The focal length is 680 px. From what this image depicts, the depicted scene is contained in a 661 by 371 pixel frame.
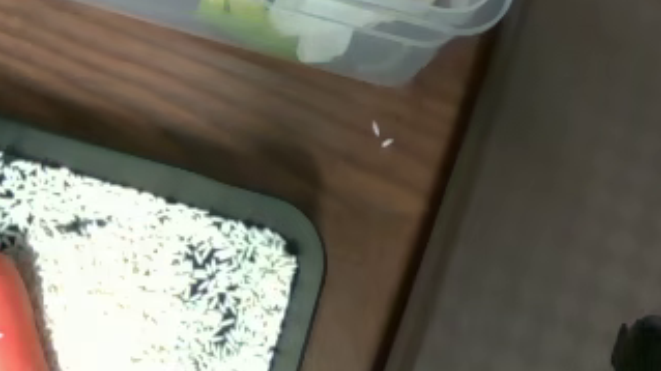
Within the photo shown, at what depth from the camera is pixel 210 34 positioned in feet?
1.028

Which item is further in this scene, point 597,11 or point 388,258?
point 597,11

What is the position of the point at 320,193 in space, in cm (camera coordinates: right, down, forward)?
(-0.5, 0.3, 31.2)

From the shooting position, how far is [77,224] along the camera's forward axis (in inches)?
11.49

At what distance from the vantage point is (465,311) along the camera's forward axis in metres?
0.308

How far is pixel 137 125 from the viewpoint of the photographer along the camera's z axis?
0.307m

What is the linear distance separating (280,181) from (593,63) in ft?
0.554

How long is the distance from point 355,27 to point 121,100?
0.123m

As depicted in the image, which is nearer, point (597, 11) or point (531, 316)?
point (531, 316)

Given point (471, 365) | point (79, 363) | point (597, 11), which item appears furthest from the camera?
point (597, 11)

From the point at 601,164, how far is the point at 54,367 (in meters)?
0.264

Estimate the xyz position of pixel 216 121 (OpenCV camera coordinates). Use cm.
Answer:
(-5.4, -3.0, 31.2)

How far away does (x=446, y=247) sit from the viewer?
12.28 inches

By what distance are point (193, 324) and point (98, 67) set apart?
127 millimetres

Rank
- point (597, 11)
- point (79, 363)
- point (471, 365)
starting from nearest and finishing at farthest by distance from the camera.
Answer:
point (79, 363) → point (471, 365) → point (597, 11)

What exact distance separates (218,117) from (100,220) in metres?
0.070

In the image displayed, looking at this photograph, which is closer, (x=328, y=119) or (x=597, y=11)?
(x=328, y=119)

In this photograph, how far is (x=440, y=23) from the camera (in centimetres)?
23.5

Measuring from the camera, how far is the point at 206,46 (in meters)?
0.318

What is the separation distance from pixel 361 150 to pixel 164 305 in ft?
0.369

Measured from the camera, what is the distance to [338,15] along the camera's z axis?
24.6cm

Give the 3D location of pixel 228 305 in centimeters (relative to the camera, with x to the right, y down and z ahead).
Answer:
(-4.4, 5.1, 29.5)

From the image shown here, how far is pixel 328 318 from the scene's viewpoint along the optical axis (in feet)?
0.992
